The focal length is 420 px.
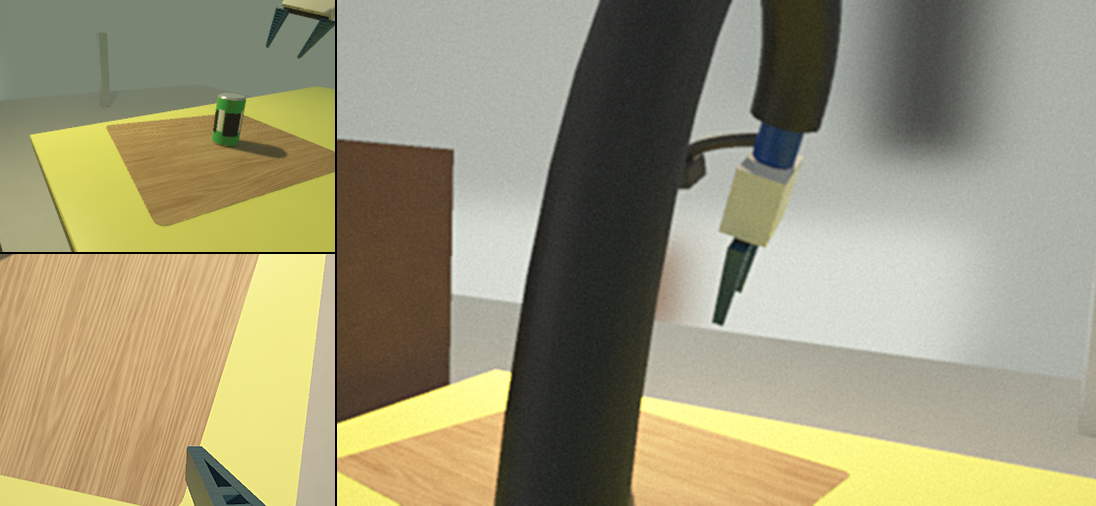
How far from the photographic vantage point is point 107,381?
368 millimetres

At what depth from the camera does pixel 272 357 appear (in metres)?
0.45

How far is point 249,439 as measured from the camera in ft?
1.46

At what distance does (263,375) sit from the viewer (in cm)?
44.2

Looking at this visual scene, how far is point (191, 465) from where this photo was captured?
129mm
